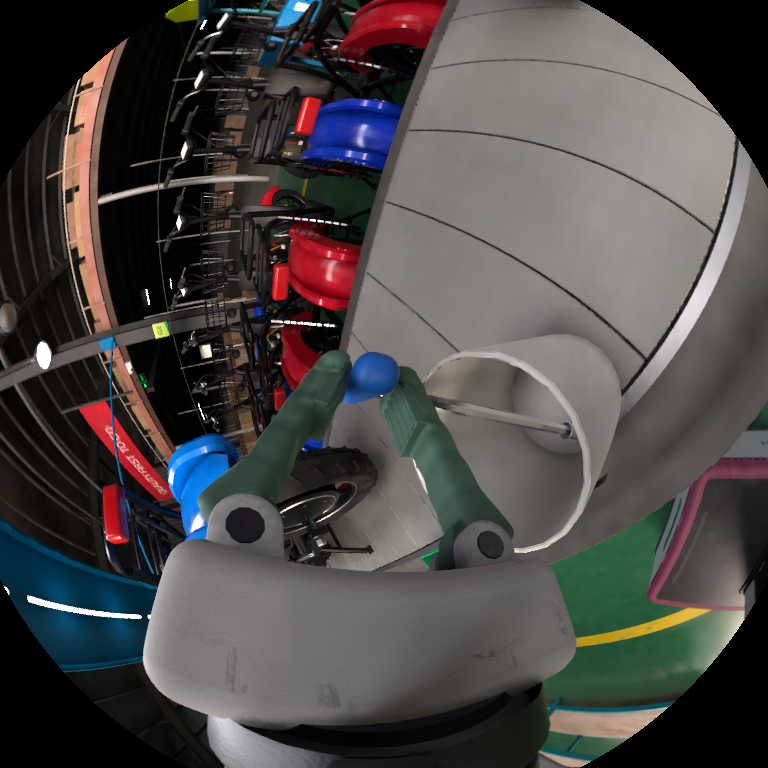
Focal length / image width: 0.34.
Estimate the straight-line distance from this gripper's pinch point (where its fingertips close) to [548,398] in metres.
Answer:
0.23

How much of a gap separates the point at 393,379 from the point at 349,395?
52 mm

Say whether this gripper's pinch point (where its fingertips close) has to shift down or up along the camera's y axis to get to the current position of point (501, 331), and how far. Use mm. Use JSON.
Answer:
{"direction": "up", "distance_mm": 64}

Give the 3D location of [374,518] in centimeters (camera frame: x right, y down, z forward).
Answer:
(-2.9, 41.7, 73.2)

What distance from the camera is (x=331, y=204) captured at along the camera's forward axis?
143.4 centimetres

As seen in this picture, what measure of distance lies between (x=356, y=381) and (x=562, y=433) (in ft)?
0.66

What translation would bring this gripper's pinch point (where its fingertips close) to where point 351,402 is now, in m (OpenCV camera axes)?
(-0.015, 0.014, 0.059)

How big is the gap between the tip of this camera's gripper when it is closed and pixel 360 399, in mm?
19

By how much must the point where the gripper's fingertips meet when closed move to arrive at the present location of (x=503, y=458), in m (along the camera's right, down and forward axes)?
(0.133, 0.078, 0.108)

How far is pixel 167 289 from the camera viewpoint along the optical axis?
6.29 m

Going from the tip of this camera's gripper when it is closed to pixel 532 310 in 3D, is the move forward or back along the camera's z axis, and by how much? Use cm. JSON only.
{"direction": "forward", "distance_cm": 11.5}

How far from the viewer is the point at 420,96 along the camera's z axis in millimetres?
247

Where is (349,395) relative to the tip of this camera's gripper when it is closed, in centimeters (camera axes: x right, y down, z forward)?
(-1.1, 0.7, 1.6)

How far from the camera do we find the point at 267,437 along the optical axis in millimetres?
73

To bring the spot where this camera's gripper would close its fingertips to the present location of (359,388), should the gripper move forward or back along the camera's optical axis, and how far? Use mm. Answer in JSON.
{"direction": "back", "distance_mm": 26}

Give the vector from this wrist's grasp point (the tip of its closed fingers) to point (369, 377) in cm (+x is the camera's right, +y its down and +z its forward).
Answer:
(0.3, -0.2, -3.2)

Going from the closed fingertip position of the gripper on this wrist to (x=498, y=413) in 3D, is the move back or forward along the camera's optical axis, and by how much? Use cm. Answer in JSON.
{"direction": "forward", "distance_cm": 4.3}

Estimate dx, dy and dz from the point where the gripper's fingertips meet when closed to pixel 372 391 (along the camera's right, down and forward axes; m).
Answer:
(0.004, 0.004, -0.028)

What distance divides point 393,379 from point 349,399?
0.07m

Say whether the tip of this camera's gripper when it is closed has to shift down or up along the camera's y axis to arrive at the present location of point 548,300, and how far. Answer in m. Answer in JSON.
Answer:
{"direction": "up", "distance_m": 0.089}
